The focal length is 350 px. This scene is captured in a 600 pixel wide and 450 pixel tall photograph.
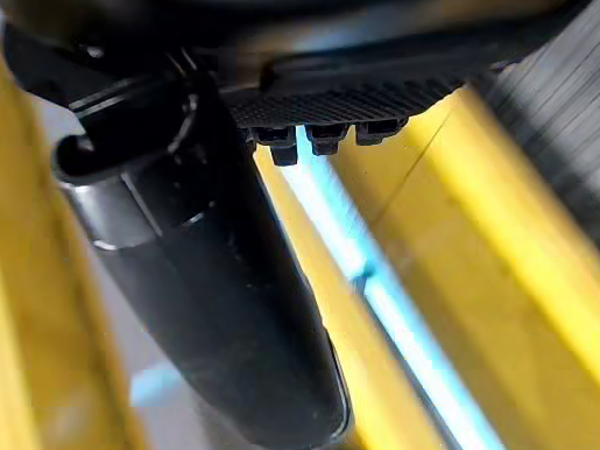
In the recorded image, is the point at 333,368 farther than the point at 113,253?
Yes

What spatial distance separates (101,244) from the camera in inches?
2.09

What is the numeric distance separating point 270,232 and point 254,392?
35 mm

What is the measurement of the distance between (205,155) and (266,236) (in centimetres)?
1.7

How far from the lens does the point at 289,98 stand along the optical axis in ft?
0.231

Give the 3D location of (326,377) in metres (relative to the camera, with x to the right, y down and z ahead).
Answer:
(0.006, 0.035, 0.079)

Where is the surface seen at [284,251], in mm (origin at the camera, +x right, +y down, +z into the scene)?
(-3, 5, 67)

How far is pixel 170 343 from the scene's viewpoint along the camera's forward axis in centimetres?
6.3

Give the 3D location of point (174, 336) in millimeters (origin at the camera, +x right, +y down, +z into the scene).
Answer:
(-23, 20, 62)

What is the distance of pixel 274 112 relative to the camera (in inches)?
3.02

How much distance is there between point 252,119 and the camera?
0.080m

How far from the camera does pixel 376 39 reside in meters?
0.052

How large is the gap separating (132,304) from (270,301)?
2.4 cm

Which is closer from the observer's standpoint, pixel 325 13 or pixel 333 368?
pixel 325 13

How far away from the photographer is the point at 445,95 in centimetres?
6.8

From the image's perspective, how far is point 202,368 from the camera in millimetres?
65

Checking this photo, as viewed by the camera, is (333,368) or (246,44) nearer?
(246,44)

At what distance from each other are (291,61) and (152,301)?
4.5 centimetres

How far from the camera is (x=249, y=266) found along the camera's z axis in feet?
0.199

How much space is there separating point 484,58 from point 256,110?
0.042 meters
